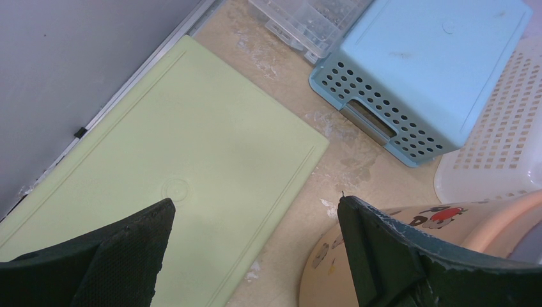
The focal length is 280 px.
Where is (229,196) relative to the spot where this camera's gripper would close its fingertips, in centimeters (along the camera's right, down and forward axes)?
(-3.6, 1.3, 11.1)

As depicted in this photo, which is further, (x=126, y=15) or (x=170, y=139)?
(x=126, y=15)

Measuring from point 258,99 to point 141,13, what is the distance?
0.631ft

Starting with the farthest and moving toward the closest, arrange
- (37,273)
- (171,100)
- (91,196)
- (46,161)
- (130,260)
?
(46,161)
(171,100)
(91,196)
(130,260)
(37,273)

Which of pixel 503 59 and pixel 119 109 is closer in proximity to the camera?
pixel 119 109

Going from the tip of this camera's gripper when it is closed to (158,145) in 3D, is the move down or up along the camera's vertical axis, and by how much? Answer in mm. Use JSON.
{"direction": "up", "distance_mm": 35}

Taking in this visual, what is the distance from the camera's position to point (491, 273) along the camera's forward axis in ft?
0.165

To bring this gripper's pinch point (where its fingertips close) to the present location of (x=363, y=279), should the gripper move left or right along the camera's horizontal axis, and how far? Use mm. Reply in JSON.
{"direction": "right", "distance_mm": 46}

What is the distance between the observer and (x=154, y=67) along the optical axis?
0.266 meters

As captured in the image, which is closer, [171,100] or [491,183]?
[171,100]

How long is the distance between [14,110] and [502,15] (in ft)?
1.971

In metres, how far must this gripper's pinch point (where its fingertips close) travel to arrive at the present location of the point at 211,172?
0.123

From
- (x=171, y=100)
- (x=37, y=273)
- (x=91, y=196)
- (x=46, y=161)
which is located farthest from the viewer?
(x=46, y=161)

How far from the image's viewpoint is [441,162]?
0.410 meters

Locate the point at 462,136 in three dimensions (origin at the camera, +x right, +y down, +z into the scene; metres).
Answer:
(0.226, -0.024, 0.329)

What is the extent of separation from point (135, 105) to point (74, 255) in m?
0.210

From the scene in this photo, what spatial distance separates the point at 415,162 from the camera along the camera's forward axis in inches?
15.58

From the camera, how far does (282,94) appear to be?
1.249 ft

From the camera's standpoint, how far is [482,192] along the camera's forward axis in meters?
0.358

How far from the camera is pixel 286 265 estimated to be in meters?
0.338

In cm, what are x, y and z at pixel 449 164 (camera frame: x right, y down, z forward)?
(26.0, 1.2, 40.5)

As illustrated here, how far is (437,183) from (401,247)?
375 mm

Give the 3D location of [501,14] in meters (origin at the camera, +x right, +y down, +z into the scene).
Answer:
(0.316, -0.198, 0.379)

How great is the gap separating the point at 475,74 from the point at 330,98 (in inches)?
7.31

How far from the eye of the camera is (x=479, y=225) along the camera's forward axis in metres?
0.138

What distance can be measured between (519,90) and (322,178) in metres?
0.321

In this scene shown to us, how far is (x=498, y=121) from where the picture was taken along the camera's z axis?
1.283ft
